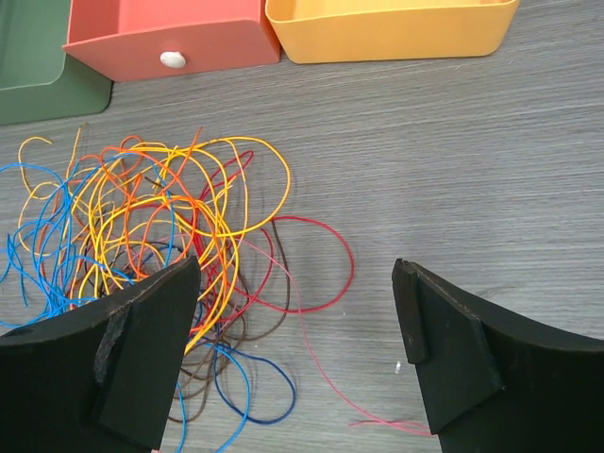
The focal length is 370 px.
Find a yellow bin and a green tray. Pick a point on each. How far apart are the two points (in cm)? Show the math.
Yellow bin: at (317, 30), depth ≈ 28.3 cm
Green tray: at (44, 84), depth ≈ 32.5 cm
Offset in the image plane ≈ 24.2 cm
Depth offset = 32.5 − 28.3 = 4.2 cm
Distance = √(offset in the image plane² + depth offset²) = √(24.2² + 4.2²) = 24.6 cm
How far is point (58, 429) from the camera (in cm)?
7.0
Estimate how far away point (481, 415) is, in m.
0.081
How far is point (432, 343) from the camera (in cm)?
11.2
